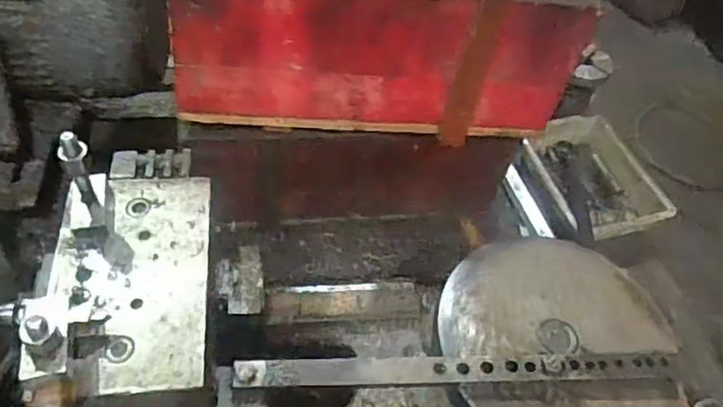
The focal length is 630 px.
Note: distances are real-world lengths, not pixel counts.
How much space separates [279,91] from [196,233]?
0.509 ft

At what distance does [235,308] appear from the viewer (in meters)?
0.509

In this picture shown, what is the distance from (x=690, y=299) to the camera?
5.409 feet

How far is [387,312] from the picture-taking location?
55.4cm

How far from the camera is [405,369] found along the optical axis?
0.479 meters

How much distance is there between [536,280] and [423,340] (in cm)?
11.1

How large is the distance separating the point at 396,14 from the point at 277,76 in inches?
4.67

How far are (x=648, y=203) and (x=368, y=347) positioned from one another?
42.1 cm

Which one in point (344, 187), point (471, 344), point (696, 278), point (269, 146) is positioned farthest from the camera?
point (696, 278)

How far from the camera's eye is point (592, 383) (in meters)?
0.499

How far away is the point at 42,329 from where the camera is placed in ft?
1.201

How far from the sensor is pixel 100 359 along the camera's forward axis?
0.417 metres

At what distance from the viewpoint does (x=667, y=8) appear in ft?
5.822

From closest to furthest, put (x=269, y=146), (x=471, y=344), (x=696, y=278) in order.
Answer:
(x=471, y=344), (x=269, y=146), (x=696, y=278)

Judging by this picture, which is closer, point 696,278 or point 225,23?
point 225,23

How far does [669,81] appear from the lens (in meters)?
1.803

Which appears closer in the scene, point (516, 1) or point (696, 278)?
point (516, 1)

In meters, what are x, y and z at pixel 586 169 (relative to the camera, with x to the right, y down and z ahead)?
(0.286, -0.045, 0.825)

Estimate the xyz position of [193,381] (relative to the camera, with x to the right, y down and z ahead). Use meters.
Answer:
(-0.111, 0.116, 0.418)

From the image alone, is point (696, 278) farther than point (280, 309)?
Yes

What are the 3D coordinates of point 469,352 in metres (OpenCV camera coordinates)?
(0.083, 0.114, 0.506)

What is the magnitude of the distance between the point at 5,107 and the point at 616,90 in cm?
176.0

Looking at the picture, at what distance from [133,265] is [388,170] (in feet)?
1.000
